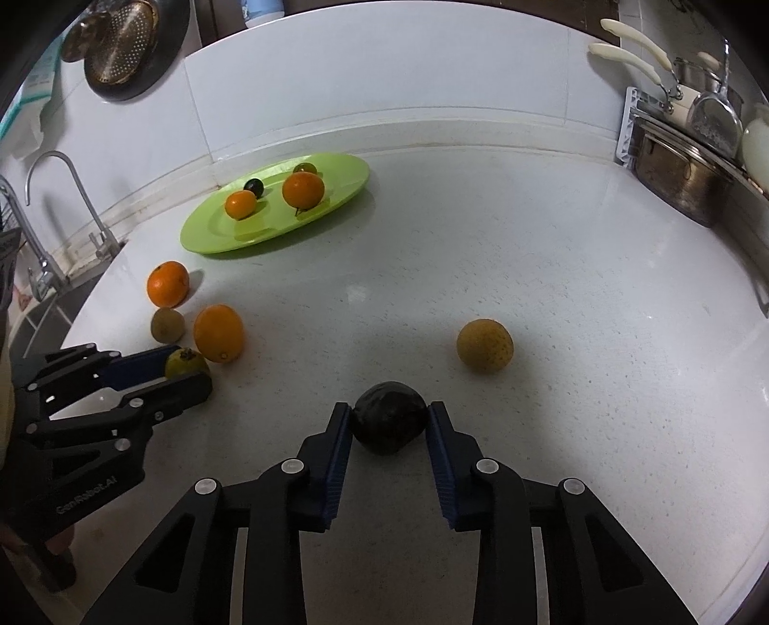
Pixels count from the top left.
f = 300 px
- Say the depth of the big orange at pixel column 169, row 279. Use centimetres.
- Approx. 18.5 cm
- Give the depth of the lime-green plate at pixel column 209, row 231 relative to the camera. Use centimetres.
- Approx. 25.8 cm
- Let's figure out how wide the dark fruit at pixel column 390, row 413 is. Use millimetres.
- Approx. 29 mm
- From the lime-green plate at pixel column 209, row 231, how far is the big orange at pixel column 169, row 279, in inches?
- Approx. 3.8 in
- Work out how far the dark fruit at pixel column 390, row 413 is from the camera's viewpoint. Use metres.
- Approx. 0.107 m
